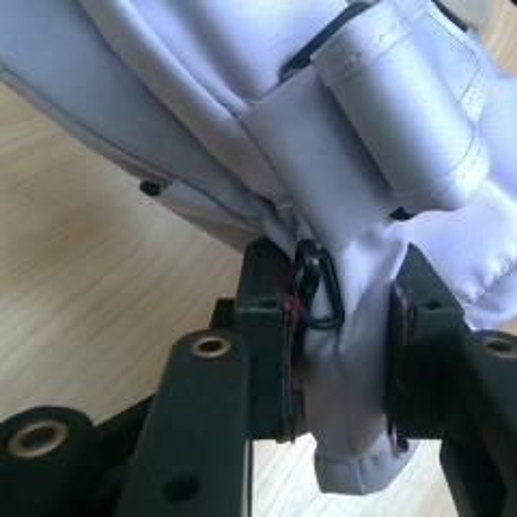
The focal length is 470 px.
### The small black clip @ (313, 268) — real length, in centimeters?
1.6 centimeters

